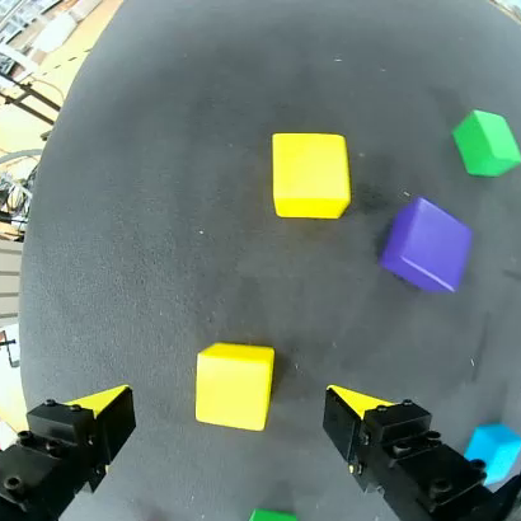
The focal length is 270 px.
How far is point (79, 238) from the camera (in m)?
0.15
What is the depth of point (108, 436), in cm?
7.6
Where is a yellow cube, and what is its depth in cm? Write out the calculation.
Position in the image: (234, 385)
Edges: (195, 381), (271, 390)
Size in the image = sqrt((271 - 195)**2 + (390 - 381)**2) = 77 px
Real size ~ 3.0 cm
Depth = focal length * real size / size in the image = 270 * 3.0 / 77 = 10.5 cm
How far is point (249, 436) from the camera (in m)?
0.13
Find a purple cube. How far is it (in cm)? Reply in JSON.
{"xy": [426, 245], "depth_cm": 8.5}
